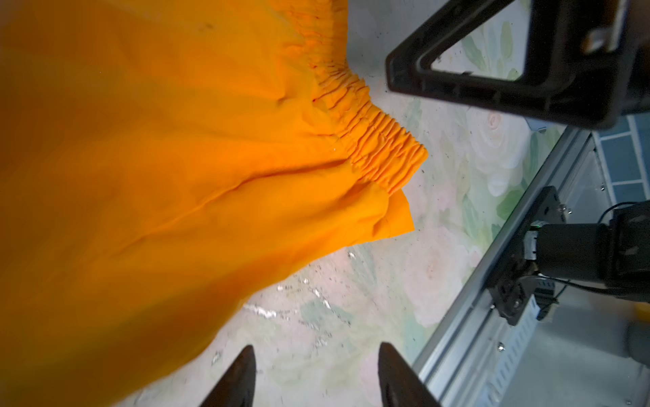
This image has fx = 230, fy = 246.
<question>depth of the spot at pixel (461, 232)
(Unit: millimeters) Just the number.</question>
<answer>255</answer>
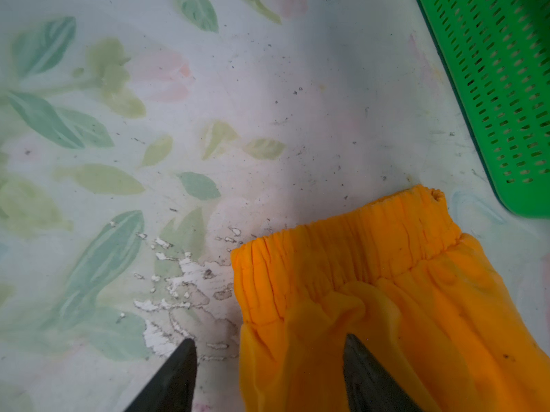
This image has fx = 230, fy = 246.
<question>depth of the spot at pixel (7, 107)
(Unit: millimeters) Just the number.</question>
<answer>124</answer>
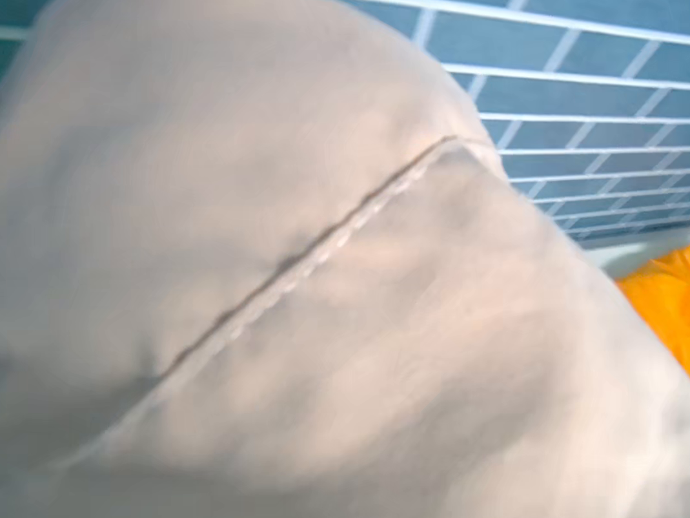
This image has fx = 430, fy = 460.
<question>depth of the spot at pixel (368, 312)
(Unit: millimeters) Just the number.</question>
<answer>69</answer>
